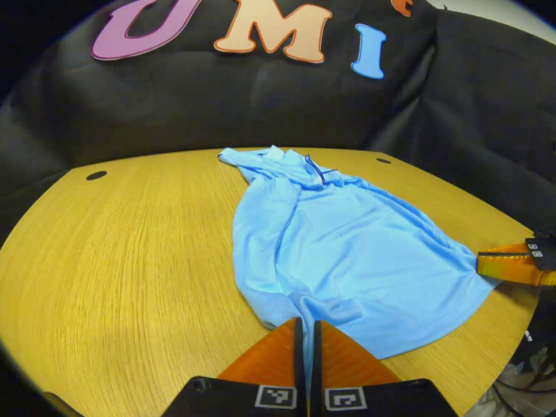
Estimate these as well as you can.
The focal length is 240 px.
Say whether the spot at pixel (258, 157) sits closer to the lens than the spot at pixel (188, 250) does. Format: JSON
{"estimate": false}
How much more distant from the viewpoint is the spot at pixel (332, 168) than the spot at pixel (430, 242) in centimetres? Round it. Format: JSON
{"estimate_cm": 29}
Say how far the spot at pixel (188, 250) is from the spot at pixel (430, 242). Use centimetres. Round it. Format: JSON
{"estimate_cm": 29}
